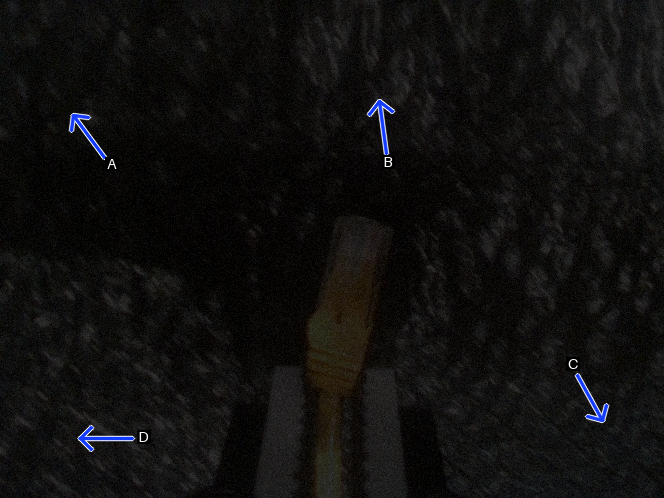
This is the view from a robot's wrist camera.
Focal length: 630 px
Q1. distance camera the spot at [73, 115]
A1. 0.116 m

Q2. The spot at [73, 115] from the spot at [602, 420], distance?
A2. 0.151 m

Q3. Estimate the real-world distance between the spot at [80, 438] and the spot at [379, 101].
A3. 0.101 m

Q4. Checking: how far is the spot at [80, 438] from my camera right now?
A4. 0.146 m

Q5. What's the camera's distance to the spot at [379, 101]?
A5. 0.124 m

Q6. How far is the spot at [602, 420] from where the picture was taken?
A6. 0.174 m

